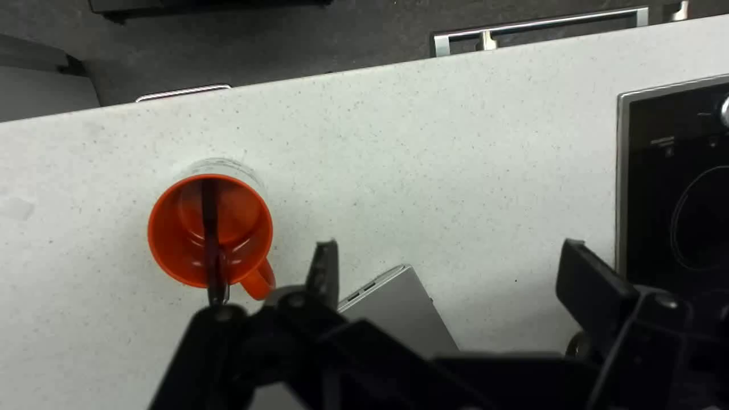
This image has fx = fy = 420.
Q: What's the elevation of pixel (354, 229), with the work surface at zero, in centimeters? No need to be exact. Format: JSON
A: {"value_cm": 0}
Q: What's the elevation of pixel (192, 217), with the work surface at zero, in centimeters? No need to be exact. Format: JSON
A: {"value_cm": 2}
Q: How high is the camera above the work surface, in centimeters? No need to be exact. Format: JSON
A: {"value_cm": 39}
